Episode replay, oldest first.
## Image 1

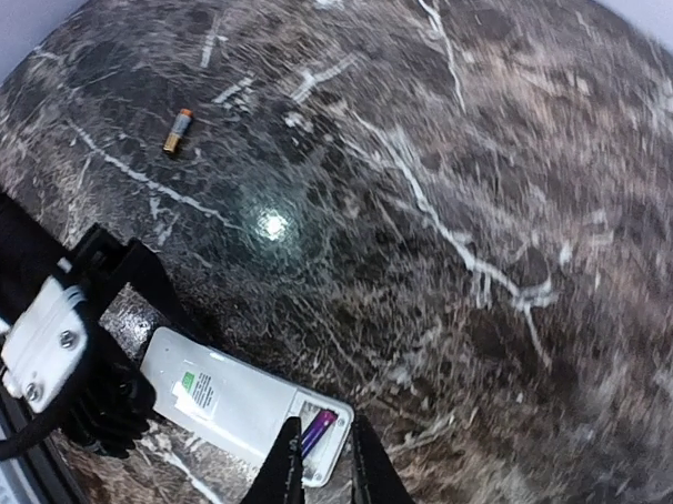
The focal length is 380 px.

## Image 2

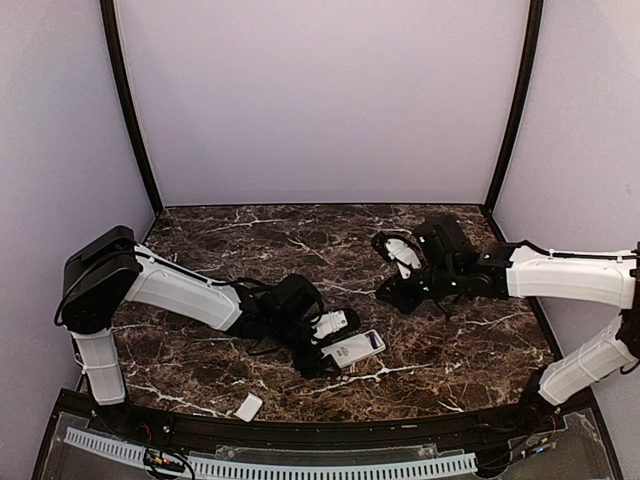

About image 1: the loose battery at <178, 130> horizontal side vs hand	Left
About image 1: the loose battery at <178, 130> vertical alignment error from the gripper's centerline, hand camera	Up: 4.2 centimeters
